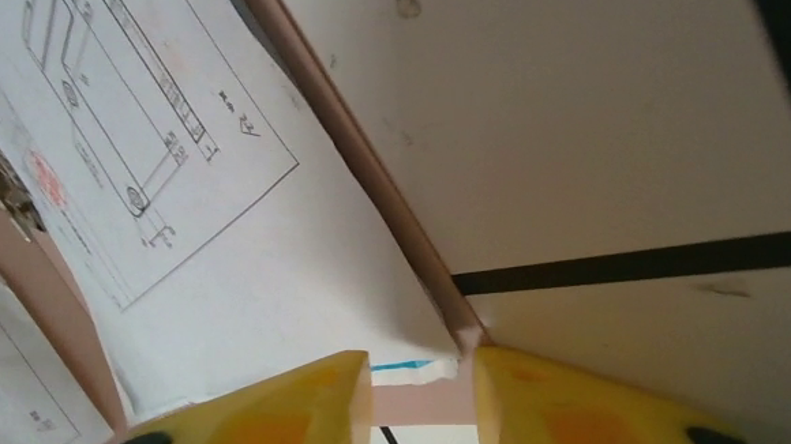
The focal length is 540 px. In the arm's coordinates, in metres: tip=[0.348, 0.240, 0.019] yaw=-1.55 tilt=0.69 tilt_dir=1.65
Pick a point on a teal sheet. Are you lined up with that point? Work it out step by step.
Teal sheet: pixel (401, 365)
Where the gripper would land if lowered vertically: (441, 358)
Gap right in the image ~ -0.010 m
Gap up in the image ~ -0.009 m
Image right, in the arm's axes = (cos(yaw), sin(yaw)) = (cos(-1.55), sin(-1.55)) = (0.021, -1.000)
Image up, in the arm's axes = (-sin(yaw), cos(yaw)) = (1.000, 0.021)
Move = gap right * image right + gap up * image up = -0.010 * (0.021, -1.000) + (-0.009) * (1.000, 0.021) = (-0.009, 0.010) m
Target = tip + move = (0.348, 0.240) + (-0.009, 0.010) = (0.339, 0.250) m
Length of the move = sqrt((-0.009)**2 + 0.010**2) = 0.013 m
Lined up (within 0.02 m)? 0.013 < 0.02, so yes
